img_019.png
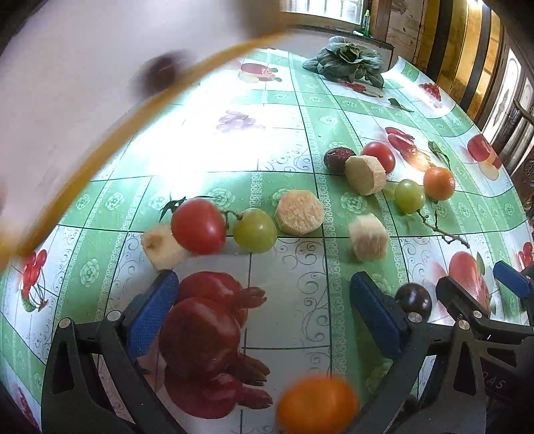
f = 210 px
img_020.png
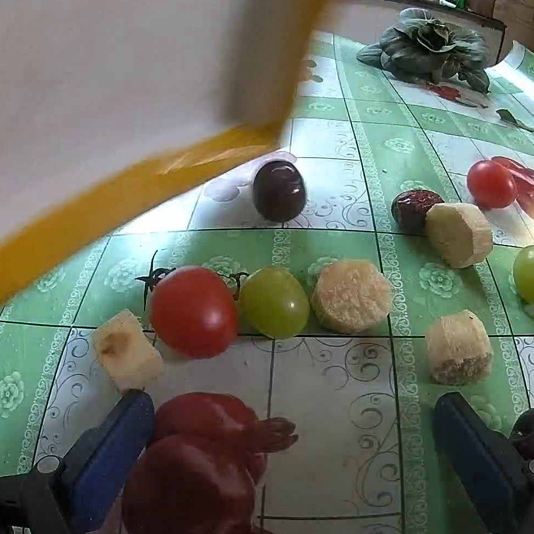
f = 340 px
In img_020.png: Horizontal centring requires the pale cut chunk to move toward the left.
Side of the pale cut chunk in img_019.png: left.
